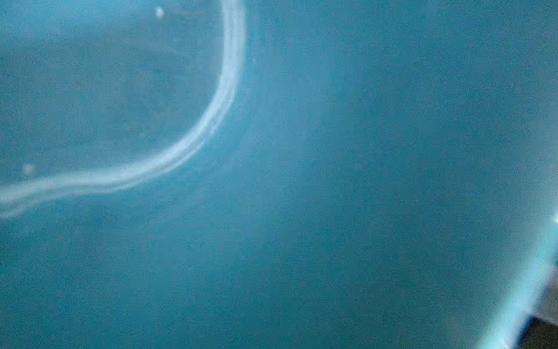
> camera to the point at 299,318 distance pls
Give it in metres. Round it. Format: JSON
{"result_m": 0.08}
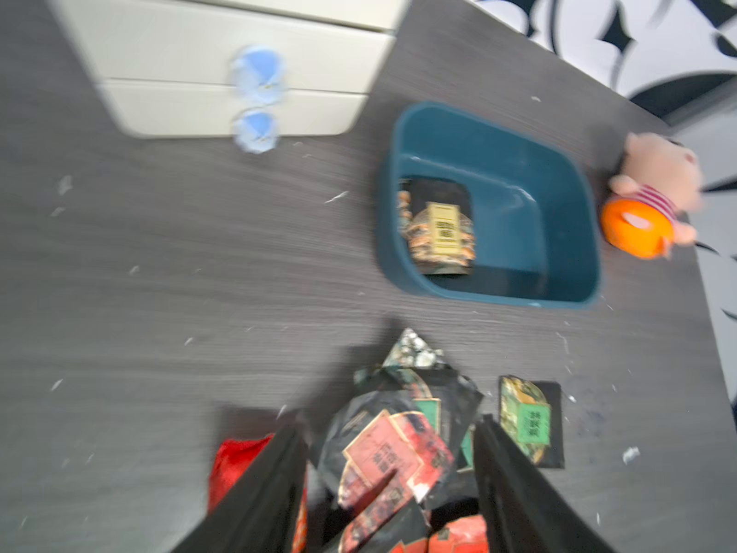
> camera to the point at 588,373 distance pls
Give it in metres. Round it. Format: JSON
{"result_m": 0.37}
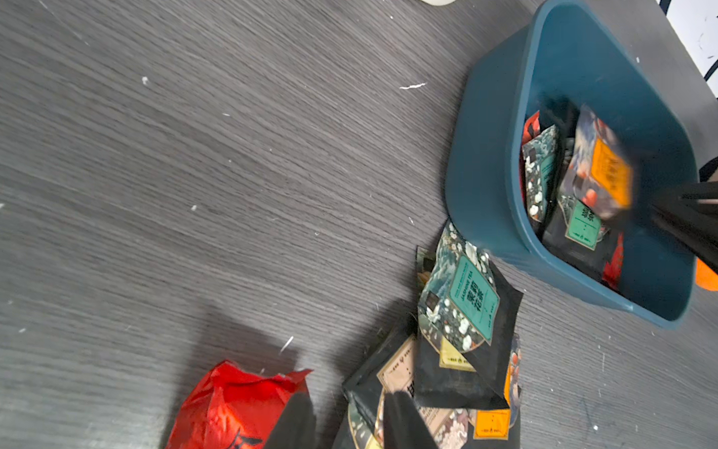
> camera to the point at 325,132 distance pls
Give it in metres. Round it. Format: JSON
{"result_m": 0.20}
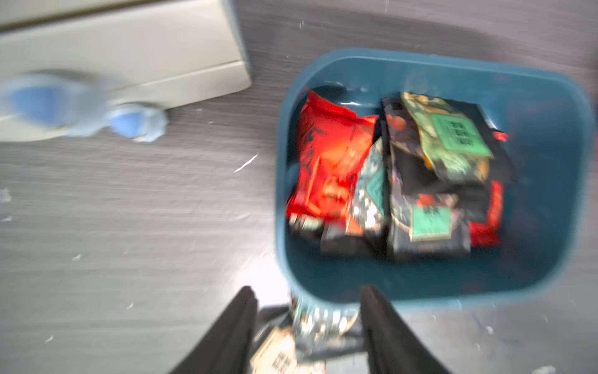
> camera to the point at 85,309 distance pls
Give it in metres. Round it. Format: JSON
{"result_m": 0.18}
